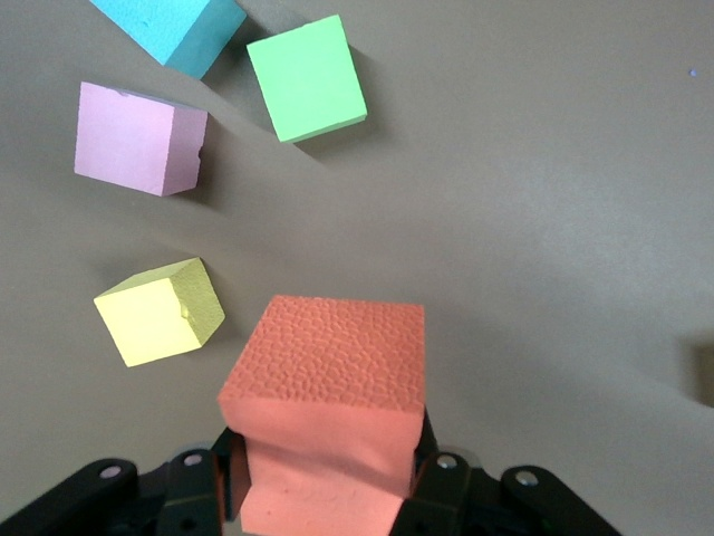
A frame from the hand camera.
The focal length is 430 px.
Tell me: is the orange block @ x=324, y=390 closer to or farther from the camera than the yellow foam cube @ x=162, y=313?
Closer

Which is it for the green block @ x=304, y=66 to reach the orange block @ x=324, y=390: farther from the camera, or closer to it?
Closer

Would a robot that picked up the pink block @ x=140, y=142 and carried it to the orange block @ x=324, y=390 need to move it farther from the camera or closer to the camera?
Closer

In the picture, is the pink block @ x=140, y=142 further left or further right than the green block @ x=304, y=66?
Left

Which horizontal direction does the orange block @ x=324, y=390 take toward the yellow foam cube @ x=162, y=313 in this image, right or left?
Left

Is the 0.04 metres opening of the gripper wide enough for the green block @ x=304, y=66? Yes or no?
No

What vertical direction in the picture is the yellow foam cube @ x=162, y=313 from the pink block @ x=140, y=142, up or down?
Down

